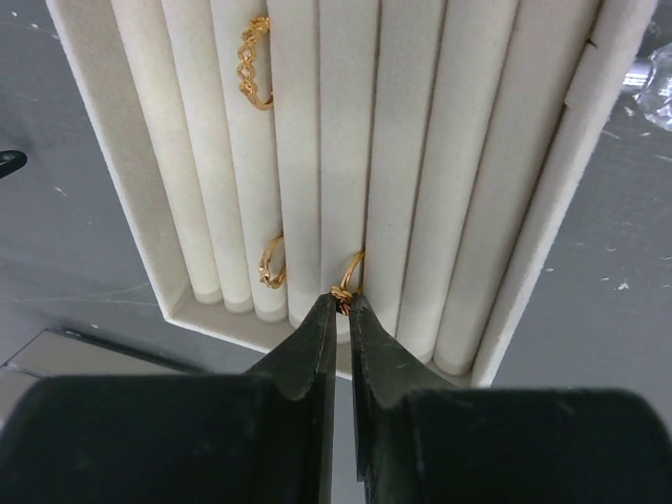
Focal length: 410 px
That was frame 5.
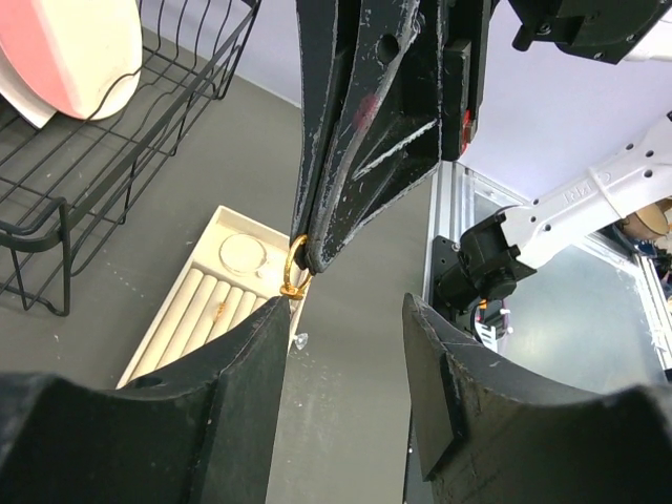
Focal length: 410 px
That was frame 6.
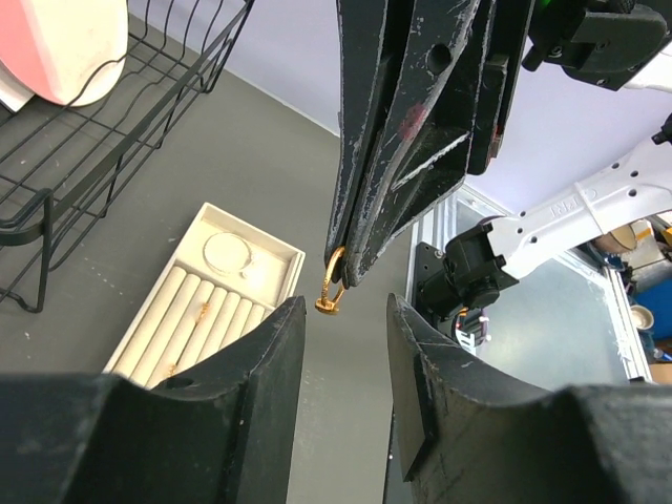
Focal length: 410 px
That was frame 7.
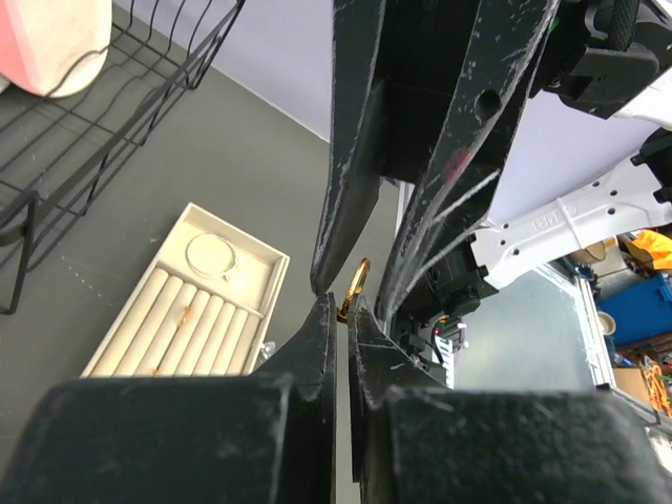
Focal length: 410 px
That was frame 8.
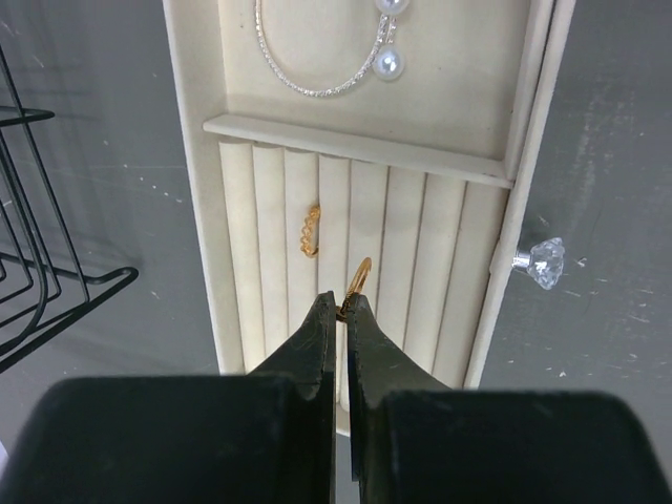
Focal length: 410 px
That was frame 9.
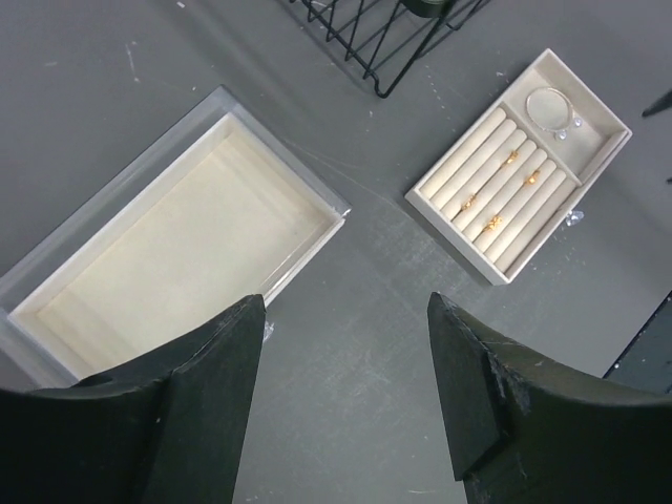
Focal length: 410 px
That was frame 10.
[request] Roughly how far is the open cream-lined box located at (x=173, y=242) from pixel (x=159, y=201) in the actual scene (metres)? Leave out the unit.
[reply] 0.037
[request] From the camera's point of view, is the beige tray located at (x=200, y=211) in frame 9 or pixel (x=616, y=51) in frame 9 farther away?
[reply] beige tray located at (x=200, y=211) in frame 9
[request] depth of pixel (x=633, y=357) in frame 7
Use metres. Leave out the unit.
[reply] 0.819
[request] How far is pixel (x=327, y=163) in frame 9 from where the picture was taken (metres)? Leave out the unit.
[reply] 0.165
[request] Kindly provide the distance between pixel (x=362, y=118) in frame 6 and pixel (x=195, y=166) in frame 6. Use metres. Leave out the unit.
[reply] 0.445
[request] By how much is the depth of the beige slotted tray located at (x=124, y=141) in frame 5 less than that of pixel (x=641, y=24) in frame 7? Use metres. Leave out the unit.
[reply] 0.072
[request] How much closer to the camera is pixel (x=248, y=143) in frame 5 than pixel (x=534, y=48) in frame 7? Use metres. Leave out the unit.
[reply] 0.106
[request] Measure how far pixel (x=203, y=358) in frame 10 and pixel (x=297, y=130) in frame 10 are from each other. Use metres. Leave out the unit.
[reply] 0.357
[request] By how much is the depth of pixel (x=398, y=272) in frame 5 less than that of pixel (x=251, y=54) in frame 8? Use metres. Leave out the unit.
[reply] 0.545
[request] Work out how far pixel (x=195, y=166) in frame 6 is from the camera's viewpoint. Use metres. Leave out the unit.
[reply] 0.535
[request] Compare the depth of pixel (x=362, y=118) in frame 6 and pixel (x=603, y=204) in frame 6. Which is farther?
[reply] pixel (x=603, y=204) in frame 6
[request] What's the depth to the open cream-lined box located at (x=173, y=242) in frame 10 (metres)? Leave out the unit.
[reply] 0.340
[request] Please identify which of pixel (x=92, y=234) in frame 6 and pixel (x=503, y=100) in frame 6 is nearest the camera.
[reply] pixel (x=92, y=234) in frame 6
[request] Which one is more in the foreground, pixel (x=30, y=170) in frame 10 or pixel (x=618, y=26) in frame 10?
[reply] pixel (x=30, y=170) in frame 10
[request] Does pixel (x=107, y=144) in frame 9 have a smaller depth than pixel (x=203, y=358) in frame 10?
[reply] Nope.
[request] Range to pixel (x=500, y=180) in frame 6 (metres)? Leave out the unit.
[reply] 0.818
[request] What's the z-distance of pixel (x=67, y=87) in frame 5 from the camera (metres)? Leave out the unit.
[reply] 0.156
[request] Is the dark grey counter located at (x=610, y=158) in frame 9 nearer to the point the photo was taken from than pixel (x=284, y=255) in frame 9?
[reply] Yep.
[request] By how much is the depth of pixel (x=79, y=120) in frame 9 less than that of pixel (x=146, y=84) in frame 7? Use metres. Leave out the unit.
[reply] 0.319
